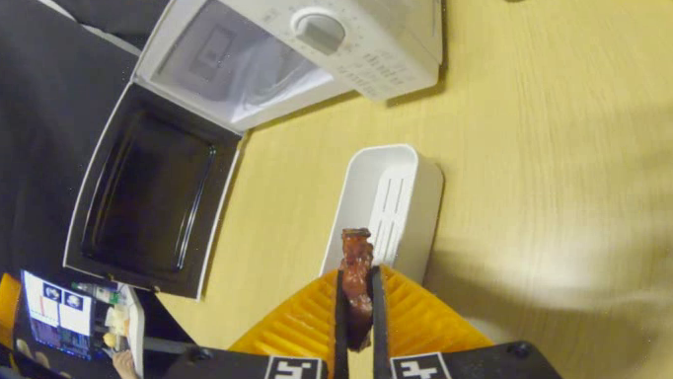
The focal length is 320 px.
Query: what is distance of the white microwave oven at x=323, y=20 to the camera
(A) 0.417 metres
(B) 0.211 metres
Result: (B)
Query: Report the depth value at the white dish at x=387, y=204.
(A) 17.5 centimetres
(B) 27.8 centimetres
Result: (B)
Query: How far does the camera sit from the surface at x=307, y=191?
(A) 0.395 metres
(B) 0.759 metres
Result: (A)
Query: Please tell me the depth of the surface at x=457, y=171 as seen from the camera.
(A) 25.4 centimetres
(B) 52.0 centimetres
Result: (A)
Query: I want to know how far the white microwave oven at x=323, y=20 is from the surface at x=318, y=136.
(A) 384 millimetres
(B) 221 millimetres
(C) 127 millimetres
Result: (B)
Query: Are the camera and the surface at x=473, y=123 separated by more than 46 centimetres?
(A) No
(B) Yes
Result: (A)
